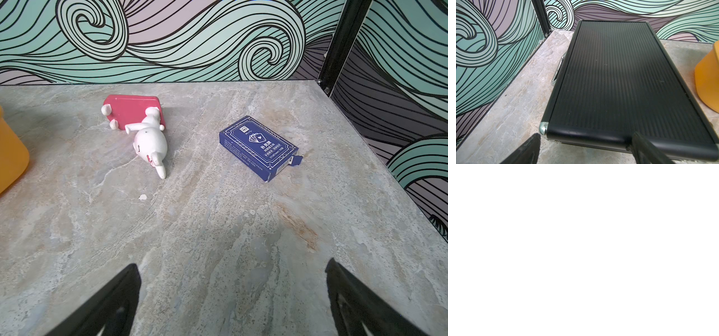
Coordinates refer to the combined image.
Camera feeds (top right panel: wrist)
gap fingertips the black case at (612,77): 0.090m
